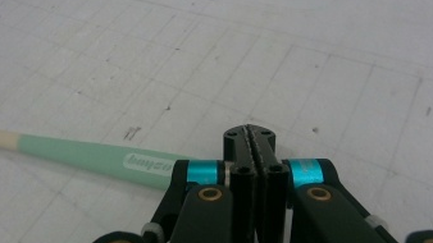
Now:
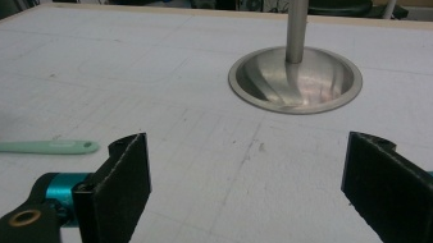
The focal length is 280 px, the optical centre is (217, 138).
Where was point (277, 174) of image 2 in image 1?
out of view
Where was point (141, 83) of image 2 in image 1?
[283, 0]
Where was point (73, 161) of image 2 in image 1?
hidden
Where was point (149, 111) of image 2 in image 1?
[323, 79]
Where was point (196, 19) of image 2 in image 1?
out of view
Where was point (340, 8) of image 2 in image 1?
out of view
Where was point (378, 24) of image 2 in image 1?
out of view
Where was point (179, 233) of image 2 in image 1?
out of view
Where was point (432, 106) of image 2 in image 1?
out of view
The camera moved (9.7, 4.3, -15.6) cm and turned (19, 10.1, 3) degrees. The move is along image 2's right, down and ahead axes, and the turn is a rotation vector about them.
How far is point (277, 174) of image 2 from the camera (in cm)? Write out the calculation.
Match in image 1: out of view, so can't triangulate
Depth by eye ≈ 21.7 cm
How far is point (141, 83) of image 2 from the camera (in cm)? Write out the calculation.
Match in image 1: (283, 0)
Lens distortion: small
Corrected for the turn = (283, 0) rotated by (-19, -10.1, -3) degrees = (224, 103)
Shift in x = 224 − 141 = 83 px
Pixels from centre = 224 − 217 = 7 px
Depth = (focal length × move right − pixels from centre × move ahead) ÷ shift = (280 × 9.7 − 7 × (-15.6)) ÷ 83 = (2716 − (-109.2)) ÷ 83 = 2825.2 ÷ 83 = 34.0 cm
